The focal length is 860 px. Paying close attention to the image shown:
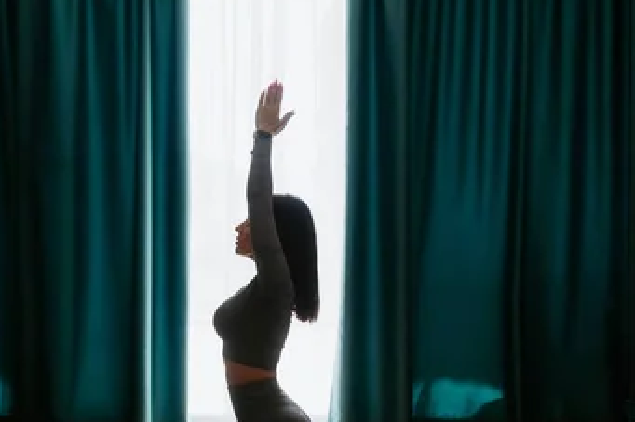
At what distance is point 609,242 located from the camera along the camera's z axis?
399cm

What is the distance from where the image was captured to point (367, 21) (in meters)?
3.85

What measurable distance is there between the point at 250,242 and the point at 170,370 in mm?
1318

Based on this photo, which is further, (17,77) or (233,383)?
(17,77)

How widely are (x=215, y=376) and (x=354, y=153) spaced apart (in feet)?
3.91

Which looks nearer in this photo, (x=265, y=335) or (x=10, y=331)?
(x=265, y=335)

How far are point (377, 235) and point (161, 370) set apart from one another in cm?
113

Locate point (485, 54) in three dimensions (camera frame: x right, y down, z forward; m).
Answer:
(0.75, -0.70, 3.97)

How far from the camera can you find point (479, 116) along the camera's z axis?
3.96m

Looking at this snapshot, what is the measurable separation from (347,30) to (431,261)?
1.10 metres

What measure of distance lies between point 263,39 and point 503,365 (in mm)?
1823

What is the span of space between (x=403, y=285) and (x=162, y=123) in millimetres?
1279

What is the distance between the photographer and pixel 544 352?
394cm

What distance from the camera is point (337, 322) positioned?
385cm

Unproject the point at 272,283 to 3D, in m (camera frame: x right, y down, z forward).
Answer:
(-0.14, 0.22, 2.57)

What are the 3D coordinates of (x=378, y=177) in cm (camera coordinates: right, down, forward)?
(27, -15, 385)

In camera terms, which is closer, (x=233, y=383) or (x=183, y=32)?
(x=233, y=383)

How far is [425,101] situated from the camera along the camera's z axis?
3.93 m

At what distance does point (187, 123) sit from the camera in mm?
3764

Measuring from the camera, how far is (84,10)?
374cm

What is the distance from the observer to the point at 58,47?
12.1 feet
